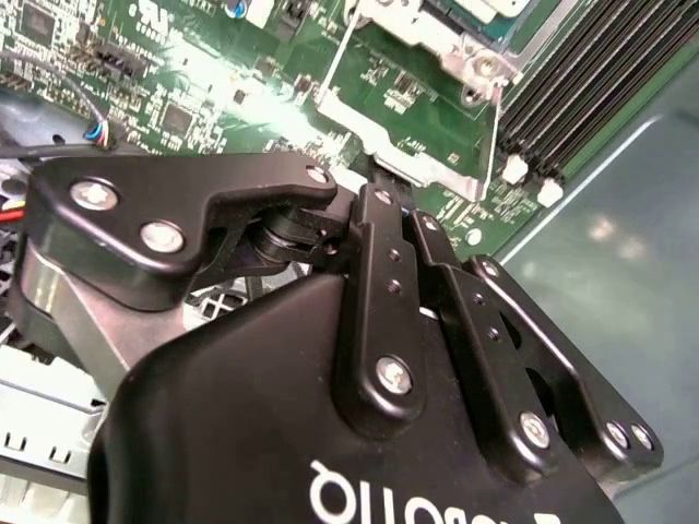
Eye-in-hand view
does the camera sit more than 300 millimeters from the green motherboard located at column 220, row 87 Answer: no
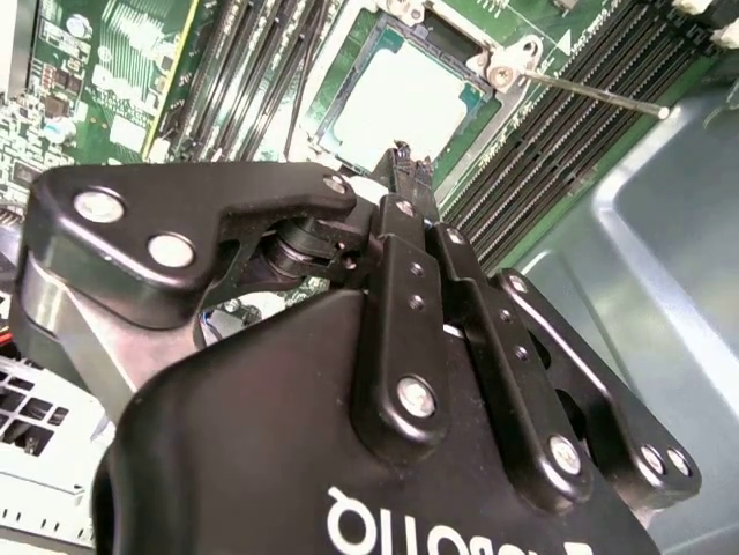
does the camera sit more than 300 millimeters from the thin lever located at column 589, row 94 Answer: no
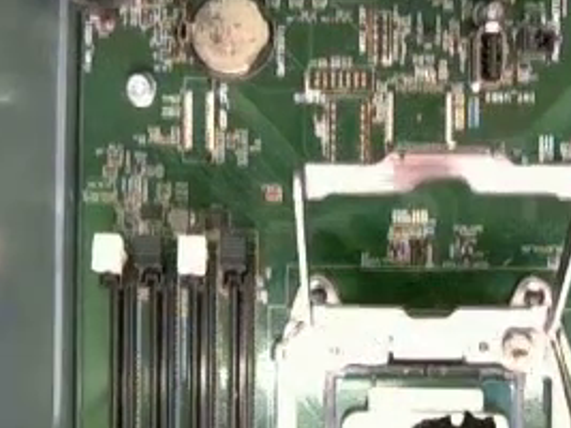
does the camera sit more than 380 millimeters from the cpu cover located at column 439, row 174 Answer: no
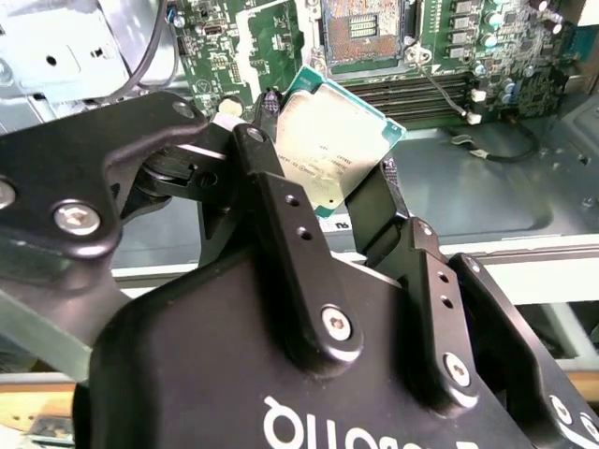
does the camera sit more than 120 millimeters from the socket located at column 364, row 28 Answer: yes
